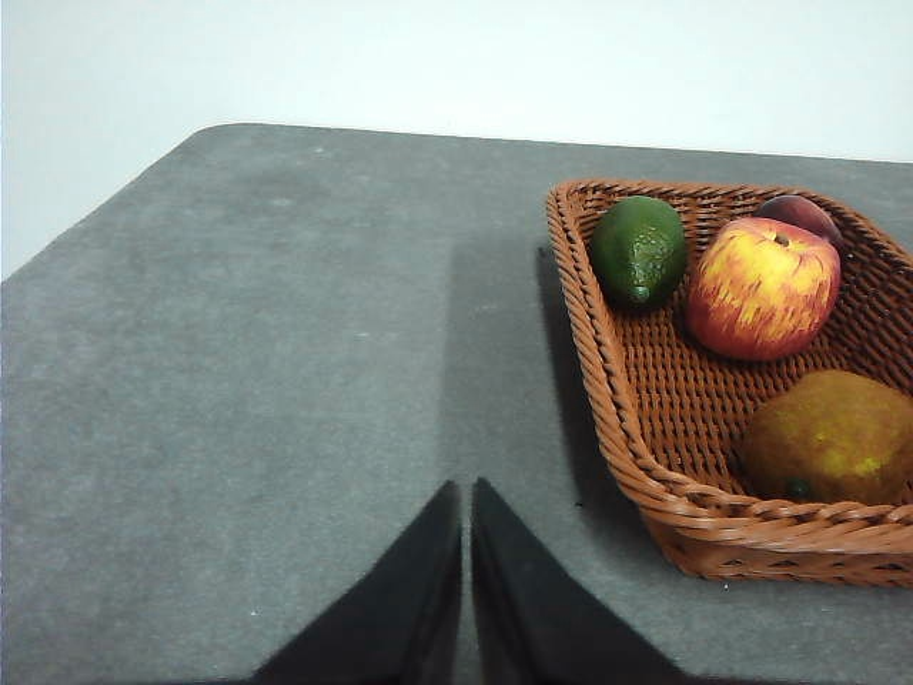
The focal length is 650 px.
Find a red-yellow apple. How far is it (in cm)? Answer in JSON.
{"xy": [763, 286], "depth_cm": 31.1}
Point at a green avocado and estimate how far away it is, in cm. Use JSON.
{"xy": [638, 250], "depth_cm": 35.8}
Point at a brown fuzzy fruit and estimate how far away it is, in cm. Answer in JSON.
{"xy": [828, 435], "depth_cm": 24.0}
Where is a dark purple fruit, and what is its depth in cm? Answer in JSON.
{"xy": [799, 214], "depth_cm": 36.7}
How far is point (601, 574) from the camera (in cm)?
24.5
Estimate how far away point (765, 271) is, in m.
0.31
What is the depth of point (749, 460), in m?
0.26
